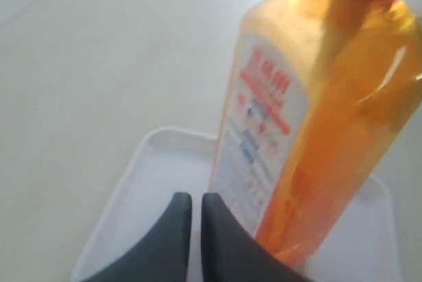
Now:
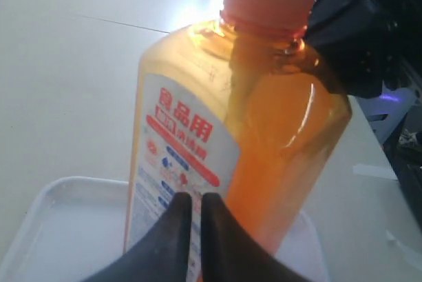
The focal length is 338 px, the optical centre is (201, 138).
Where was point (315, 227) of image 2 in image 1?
[391, 196]
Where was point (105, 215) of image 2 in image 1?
[193, 162]
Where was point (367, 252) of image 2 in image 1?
out of view
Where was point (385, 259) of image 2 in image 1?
out of view
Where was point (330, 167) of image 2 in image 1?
[420, 140]
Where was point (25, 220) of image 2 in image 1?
[131, 159]
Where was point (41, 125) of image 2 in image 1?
[145, 83]
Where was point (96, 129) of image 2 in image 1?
[188, 89]
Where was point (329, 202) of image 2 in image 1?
[411, 174]
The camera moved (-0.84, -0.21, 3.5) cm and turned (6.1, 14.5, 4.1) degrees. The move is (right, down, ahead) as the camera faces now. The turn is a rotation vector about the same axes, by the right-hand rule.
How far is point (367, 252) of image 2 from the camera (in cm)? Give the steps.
Match in image 1: out of view, so can't triangulate
Estimated depth ≈ 31.8 cm
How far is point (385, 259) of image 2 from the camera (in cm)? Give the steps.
Match in image 1: out of view, so can't triangulate
Estimated depth ≈ 31.4 cm
